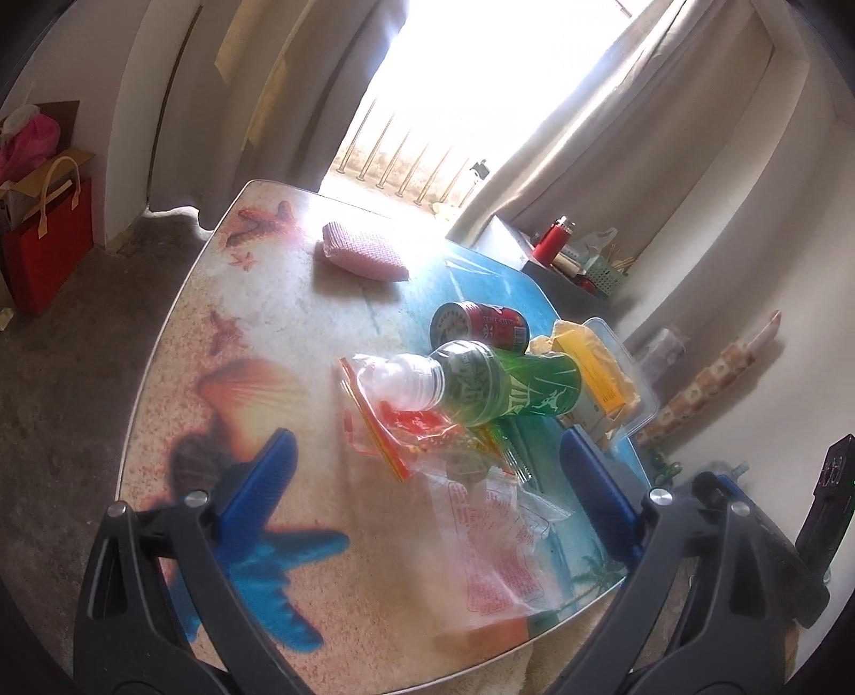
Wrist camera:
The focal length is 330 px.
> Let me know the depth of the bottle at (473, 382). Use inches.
9.5
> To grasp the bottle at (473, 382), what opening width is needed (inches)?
2.6
